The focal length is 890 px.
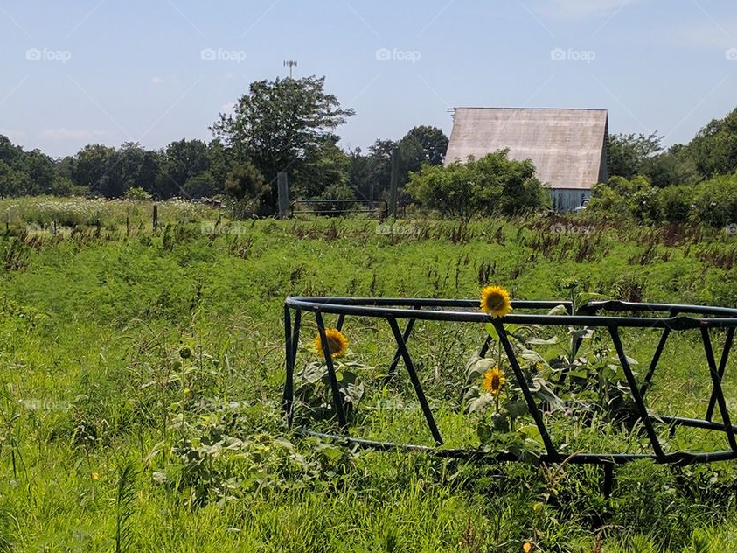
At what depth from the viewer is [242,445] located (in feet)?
14.6

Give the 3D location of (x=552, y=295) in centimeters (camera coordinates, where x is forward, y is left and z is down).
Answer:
(1122, -232, 24)

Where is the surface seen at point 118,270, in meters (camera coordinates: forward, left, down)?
(11.27, 3.14, -0.07)

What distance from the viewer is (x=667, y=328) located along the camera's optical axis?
14.8ft

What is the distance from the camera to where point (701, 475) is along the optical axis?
462 centimetres

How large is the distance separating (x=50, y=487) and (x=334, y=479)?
137 cm

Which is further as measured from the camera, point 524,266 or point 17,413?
point 524,266

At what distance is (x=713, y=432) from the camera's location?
5502 millimetres

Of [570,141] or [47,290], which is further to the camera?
[570,141]

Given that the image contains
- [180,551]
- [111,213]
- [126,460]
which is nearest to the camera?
[180,551]

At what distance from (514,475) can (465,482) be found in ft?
0.95

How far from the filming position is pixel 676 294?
1151 centimetres

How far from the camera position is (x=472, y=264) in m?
12.6

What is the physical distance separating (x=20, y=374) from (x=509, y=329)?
4.30 meters

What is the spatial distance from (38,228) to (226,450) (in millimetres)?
16357

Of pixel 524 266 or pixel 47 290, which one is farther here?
pixel 524 266

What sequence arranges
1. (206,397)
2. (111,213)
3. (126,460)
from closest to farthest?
(126,460)
(206,397)
(111,213)

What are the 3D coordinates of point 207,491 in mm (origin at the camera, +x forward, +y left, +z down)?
(4246, 764, 1019)

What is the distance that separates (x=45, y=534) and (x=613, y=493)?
2.57 meters

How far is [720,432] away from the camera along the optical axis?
217 inches

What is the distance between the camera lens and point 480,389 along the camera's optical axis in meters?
4.55

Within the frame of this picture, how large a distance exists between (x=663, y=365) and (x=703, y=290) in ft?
9.66

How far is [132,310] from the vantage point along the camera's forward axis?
1008 centimetres
